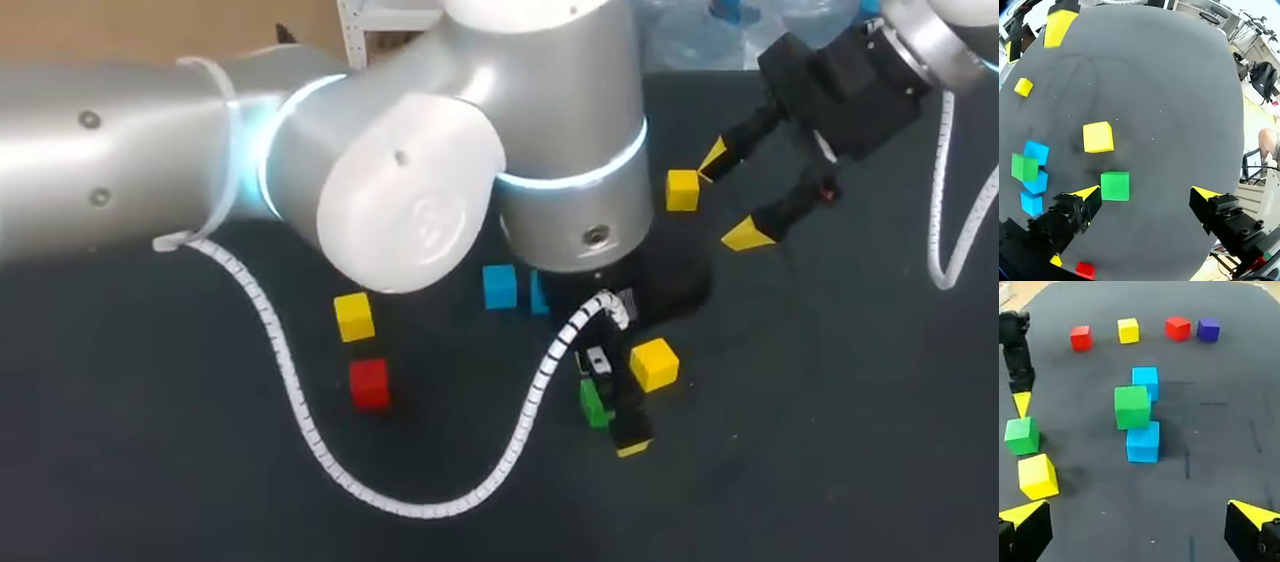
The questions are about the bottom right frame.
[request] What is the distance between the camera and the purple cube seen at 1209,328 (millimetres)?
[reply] 373 mm or so.
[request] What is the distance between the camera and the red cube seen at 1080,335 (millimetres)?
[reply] 357 mm or so.
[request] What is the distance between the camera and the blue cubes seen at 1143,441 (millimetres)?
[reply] 225 mm or so.
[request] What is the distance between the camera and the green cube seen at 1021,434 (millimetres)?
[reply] 231 mm or so.
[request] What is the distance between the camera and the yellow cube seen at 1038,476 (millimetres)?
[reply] 199 mm or so.
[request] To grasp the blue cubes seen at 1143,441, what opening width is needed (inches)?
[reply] I'd say 1.2 in.
